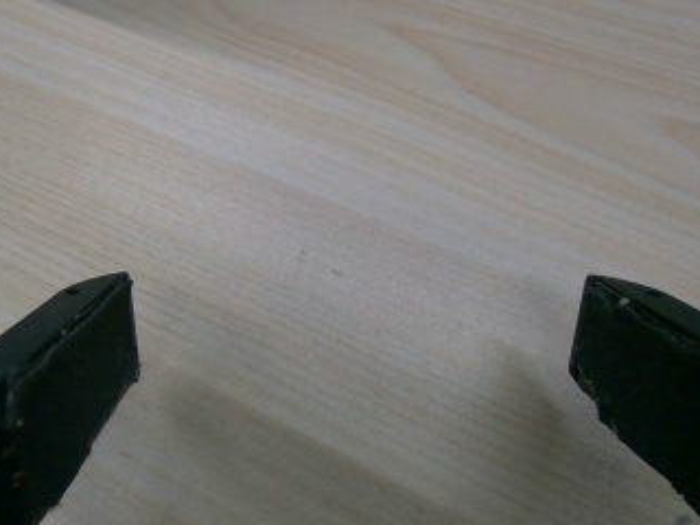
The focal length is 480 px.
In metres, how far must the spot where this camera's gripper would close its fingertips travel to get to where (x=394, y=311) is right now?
0.013

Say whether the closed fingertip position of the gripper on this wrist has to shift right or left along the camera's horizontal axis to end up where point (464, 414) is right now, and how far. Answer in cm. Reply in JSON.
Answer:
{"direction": "right", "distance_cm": 2.5}

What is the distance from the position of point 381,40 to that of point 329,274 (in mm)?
84

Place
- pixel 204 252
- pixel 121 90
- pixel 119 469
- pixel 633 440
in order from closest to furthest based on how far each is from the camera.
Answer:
1. pixel 633 440
2. pixel 119 469
3. pixel 204 252
4. pixel 121 90

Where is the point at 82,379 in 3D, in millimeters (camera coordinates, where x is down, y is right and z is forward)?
(17, -40, 67)

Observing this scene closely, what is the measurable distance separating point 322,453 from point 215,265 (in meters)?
0.052

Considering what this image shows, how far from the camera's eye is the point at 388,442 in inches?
4.07

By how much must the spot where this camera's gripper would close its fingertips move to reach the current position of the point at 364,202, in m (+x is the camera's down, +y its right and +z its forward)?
(-0.023, 0.004, 0.016)

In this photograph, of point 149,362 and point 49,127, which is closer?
point 149,362

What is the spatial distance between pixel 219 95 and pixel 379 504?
0.394 feet

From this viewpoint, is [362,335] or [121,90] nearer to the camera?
[362,335]

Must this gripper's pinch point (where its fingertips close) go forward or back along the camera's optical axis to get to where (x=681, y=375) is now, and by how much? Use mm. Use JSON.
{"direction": "back", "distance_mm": 44}

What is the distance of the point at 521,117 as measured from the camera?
0.469 ft

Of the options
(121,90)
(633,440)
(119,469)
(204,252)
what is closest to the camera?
(633,440)

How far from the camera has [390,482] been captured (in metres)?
0.100

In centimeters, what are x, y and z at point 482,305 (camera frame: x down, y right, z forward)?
(1.0, 3.2, 11.8)

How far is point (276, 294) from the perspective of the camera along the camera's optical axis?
117 millimetres

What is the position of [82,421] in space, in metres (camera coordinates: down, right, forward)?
(0.024, -0.040, 0.068)

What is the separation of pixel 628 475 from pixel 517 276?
0.048m

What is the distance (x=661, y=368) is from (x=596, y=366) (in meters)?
0.013

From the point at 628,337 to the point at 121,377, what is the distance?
83mm

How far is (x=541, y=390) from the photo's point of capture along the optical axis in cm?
11.0

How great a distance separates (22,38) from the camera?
0.152m

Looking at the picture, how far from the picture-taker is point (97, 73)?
0.146 m

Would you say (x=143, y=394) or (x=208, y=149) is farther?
(x=208, y=149)

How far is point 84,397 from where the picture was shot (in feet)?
0.223

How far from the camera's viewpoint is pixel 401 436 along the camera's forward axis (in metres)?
0.104
